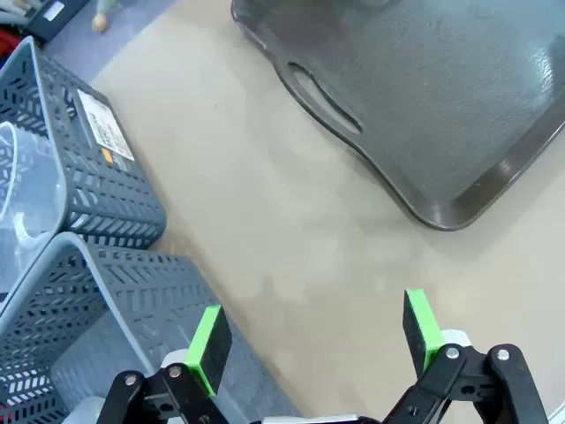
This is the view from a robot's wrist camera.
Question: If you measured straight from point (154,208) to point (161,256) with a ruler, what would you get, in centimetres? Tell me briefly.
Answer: About 5.9 cm, straight-line.

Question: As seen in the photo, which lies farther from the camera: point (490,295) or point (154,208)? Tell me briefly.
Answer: That would be point (154,208).

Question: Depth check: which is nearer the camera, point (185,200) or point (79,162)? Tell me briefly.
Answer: Point (79,162) is nearer the lens.

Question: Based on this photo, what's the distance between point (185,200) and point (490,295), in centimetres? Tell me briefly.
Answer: Around 27.0 cm, point to point.

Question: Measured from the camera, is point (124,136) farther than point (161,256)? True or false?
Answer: true

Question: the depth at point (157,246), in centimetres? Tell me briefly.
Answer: Close to 27.8 cm.

